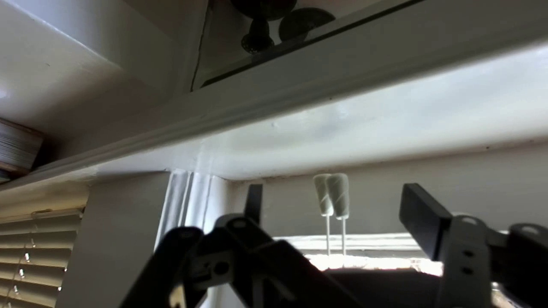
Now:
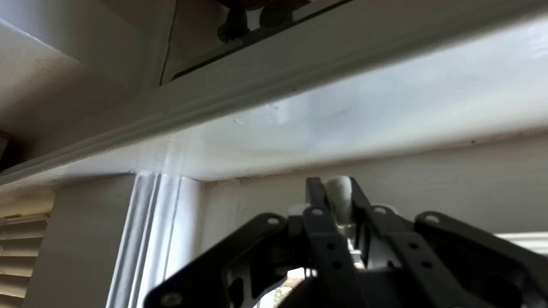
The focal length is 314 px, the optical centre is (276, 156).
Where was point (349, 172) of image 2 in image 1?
[370, 174]
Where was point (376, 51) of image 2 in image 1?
[405, 67]
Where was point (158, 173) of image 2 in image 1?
[191, 171]
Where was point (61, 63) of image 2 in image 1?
[104, 69]
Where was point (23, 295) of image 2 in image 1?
[59, 285]
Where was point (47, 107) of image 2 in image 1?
[84, 109]
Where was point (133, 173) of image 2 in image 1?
[168, 172]
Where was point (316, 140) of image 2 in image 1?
[343, 143]
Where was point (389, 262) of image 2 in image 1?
on the gripper
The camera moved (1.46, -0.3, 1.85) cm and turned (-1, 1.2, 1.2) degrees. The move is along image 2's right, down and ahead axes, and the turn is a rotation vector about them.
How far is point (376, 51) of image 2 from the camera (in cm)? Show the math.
Match in image 1: (405, 67)
Lens distortion: small
Corrected for the turn = (405, 67) rotated by (1, -1.2, -1.2) degrees = (396, 59)
Shift in x = 396 - 376 = 20 px
Pixels from centre = 396 - 276 = 120 px
Depth = (focal length * move right - pixels from centre * move ahead) / shift = (314 * 1.46 - 120 * 1.85) / 20 = (458.44 - 222) / 20 = 236.44 / 20 = 11.8 cm
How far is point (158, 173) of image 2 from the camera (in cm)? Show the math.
Match in image 1: (191, 171)
Lens distortion: small
Corrected for the turn = (191, 171) rotated by (1, -1.2, -1.2) degrees = (184, 167)
Shift in x = 184 - 158 = 26 px
Pixels from centre = 184 - 276 = -92 px
Depth = (focal length * move right - pixels from centre * move ahead) / shift = (314 * 1.46 - (-92) * 1.85) / 26 = (458.44 - (-170.2)) / 26 = 628.64 / 26 = 24.2 cm
